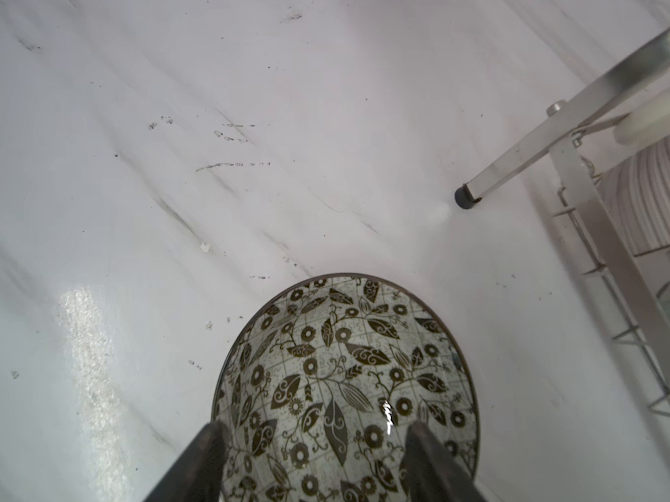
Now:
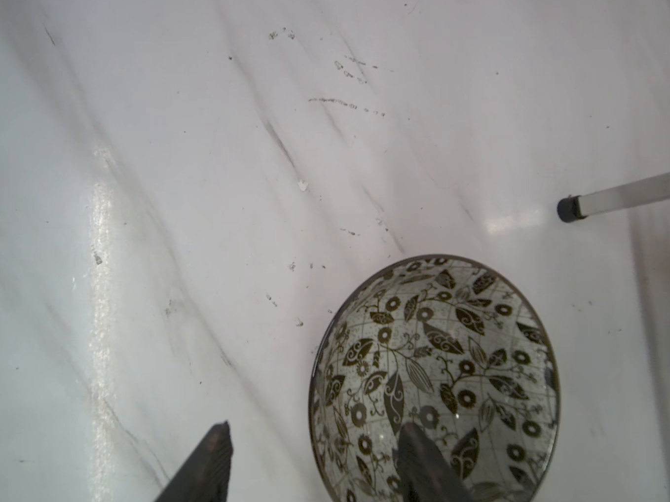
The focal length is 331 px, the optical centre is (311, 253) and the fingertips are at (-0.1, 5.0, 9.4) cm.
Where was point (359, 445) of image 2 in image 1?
[303, 487]
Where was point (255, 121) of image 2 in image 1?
[149, 203]
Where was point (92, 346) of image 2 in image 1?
[19, 463]
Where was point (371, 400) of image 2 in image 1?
[311, 436]
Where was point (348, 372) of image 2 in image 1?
[279, 414]
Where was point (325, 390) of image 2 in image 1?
[250, 440]
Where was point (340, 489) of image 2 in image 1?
out of view
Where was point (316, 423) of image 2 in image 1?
[225, 478]
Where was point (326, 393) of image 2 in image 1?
[253, 443]
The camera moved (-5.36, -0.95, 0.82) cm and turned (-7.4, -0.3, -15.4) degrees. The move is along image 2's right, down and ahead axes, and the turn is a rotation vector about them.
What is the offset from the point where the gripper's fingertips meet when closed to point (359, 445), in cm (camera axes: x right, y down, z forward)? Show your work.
Match in image 1: (303, 487)
Lens distortion: small
Without the rotation = (303, 487) rotated by (7.4, 0.3, 15.4) degrees = (254, 419)
Shift in x = 254 - 359 = -105 px
Pixels from centre = 254 - 311 = -57 px
Depth = (focal length * move right - pixels from centre * move ahead) / shift = (331 * (-5.36) - (-57) * 0.82) / (-105) = (-1774.16 - (-46.74)) / (-105) = -1727.42 / (-105) = 16.5 cm
Right of the camera: about 2.4 cm
Down from the camera: about 9.0 cm
Offset = (right, down, depth) - fingertips = (2.4, 9.0, 16.5) - (-0.1, 5.0, 9.4) = (2.5, 4.0, 7.1) cm
Between the fingers? no
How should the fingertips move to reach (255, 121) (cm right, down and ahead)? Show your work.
Match in image 1: (149, 203)
Lens distortion: small
Without the rotation = (149, 203) rotated by (7.4, 0.3, 15.4) degrees = (171, 116)
Shift in x = 171 - 255 = -84 px
Pixels from centre = 171 - 311 = -140 px
Depth = (focal length * move right - pixels from centre * move ahead) / shift = (331 * (-5.36) - (-140) * 0.82) / (-84) = (-1774.16 - (-114.8)) / (-84) = -1659.36 / (-84) = 19.8 cm
Right of the camera: about -3.3 cm
Down from the camera: about -7.4 cm
Offset = (right, down, depth) - fingertips = (-3.3, -7.4, 19.8) - (-0.1, 5.0, 9.4) = (-3.2, -12.4, 10.4) cm
Between the fingers? no
